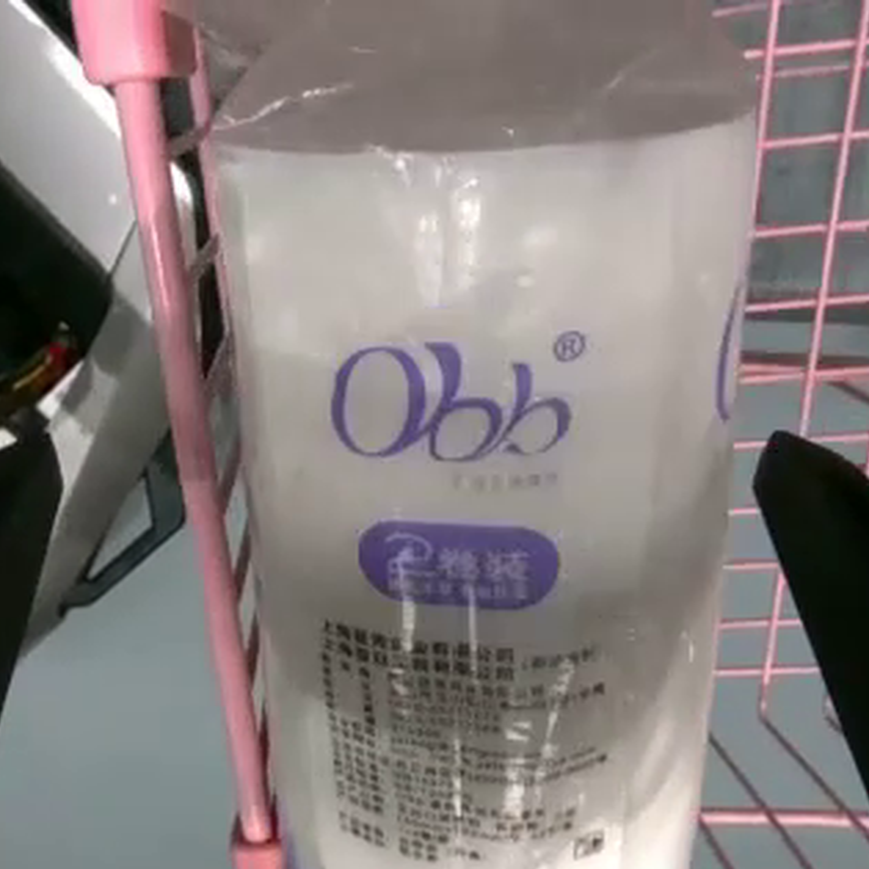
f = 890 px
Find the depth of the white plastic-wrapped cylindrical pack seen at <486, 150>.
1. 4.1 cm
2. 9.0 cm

2.

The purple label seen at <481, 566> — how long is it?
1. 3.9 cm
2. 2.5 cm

2.

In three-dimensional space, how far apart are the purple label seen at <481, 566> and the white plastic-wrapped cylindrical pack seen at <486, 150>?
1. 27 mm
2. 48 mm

2.

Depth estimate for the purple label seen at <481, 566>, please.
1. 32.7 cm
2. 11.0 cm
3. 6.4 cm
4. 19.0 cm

2.

